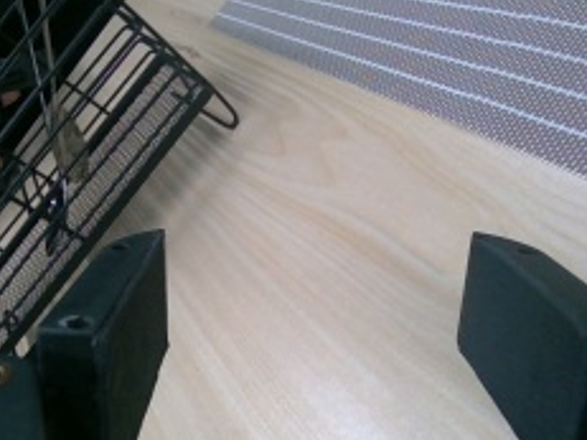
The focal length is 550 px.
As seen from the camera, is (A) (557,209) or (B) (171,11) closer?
(A) (557,209)

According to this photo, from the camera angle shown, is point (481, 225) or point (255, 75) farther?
point (255, 75)

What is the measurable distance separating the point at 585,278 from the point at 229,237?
15.5cm

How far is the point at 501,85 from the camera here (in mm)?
213

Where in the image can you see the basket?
[105, 64]

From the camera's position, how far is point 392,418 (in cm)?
17.7

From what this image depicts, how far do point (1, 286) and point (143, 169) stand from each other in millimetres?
194

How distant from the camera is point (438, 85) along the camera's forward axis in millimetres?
233

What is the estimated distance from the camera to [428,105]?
0.231m

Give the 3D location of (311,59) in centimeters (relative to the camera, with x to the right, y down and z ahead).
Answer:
(0.9, -8.5, 29.6)

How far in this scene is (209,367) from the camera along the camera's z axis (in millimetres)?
234

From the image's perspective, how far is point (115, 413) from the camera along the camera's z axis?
0.072 meters

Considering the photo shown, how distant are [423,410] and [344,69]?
0.168m

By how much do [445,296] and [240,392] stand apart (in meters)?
0.090

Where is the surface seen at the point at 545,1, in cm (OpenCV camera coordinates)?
(9.7, -8.5, 22.1)

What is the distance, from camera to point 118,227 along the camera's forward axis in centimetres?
33.6

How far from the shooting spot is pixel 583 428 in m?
0.073
